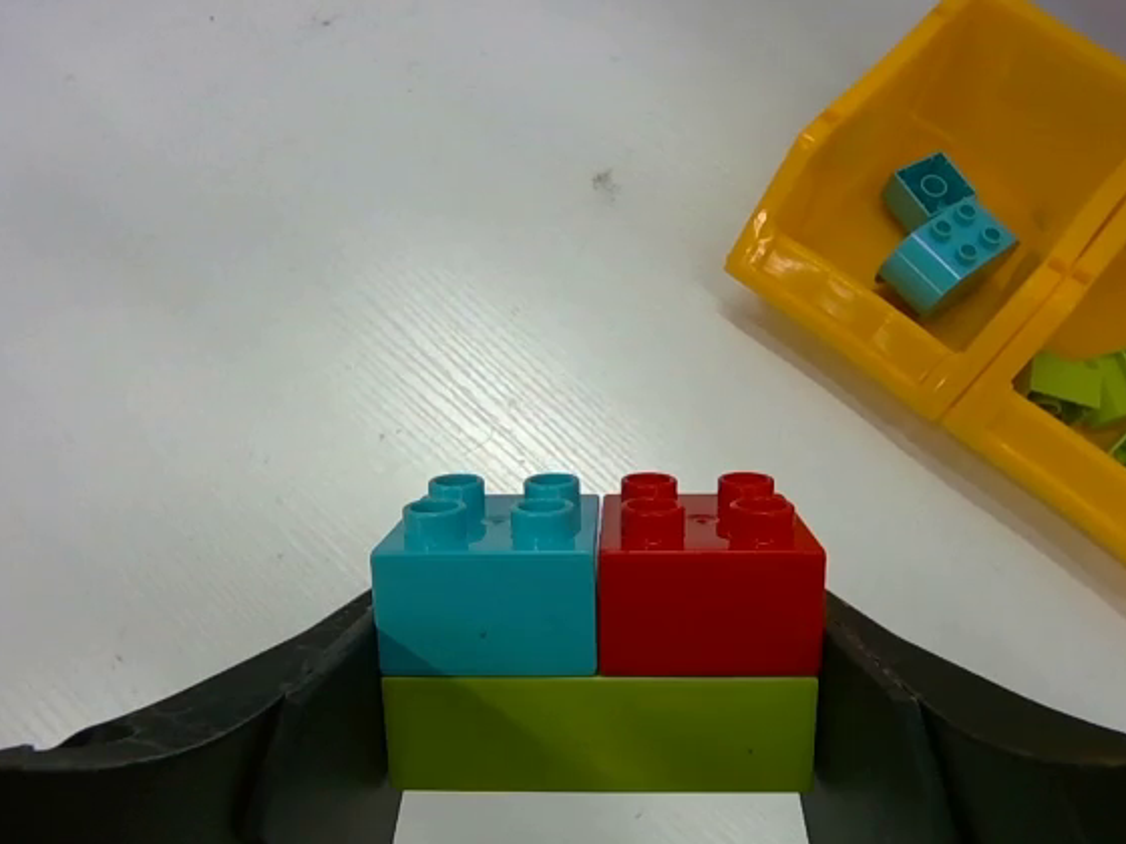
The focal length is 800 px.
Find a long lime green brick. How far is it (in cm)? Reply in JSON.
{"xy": [459, 732], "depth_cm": 11.6}
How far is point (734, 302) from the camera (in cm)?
39.1
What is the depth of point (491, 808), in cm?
30.5
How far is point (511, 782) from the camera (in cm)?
11.9
